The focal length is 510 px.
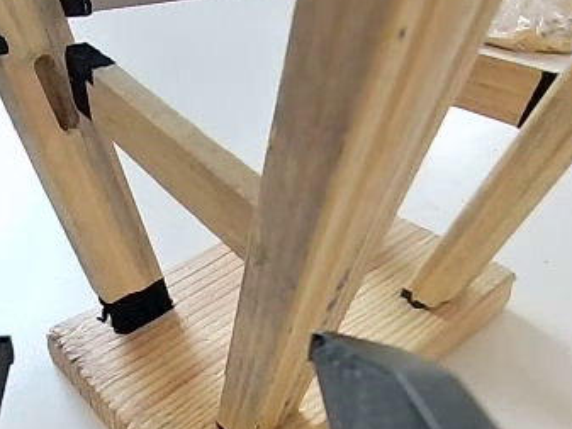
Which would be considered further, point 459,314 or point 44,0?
point 459,314

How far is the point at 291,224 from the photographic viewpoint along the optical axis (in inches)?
4.80

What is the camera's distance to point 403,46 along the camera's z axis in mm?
96

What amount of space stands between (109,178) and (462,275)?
17.4 centimetres

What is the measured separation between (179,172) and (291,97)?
7.1 cm

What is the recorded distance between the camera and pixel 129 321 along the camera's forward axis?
247 mm

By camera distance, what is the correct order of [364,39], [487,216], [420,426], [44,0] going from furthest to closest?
[487,216], [44,0], [364,39], [420,426]

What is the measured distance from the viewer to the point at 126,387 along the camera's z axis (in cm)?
21.7

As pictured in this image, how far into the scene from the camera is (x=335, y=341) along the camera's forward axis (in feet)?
0.305

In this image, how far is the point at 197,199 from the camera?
166 mm

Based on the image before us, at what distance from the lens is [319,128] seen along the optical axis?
10.6cm

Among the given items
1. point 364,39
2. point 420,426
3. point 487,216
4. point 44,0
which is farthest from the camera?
point 487,216

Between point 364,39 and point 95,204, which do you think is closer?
point 364,39

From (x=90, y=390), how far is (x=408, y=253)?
193mm

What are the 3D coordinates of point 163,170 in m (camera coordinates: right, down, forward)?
(-0.041, -0.015, 0.174)

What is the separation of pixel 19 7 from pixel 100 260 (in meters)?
0.105

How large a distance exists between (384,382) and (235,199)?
86 mm

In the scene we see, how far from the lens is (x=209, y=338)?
248mm

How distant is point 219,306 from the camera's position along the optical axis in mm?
268

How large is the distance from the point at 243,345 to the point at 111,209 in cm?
10.1

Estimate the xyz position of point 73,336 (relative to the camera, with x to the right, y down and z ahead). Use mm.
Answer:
(-106, 60, 241)

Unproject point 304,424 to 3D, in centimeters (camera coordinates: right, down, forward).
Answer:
(0.9, 8.7, 20.8)

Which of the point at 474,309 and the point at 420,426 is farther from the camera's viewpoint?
the point at 474,309
